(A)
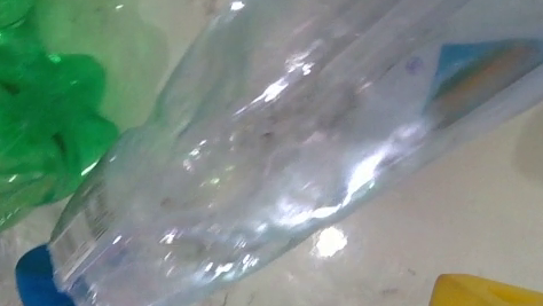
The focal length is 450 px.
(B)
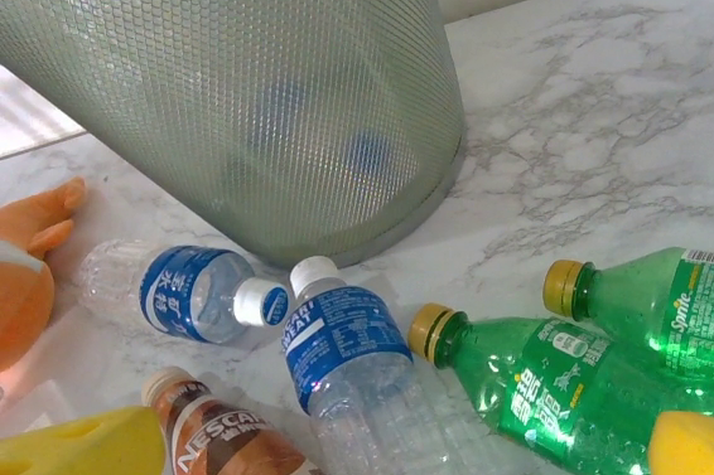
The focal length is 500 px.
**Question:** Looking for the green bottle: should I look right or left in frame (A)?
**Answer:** left

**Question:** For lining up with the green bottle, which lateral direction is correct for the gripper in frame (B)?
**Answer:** right

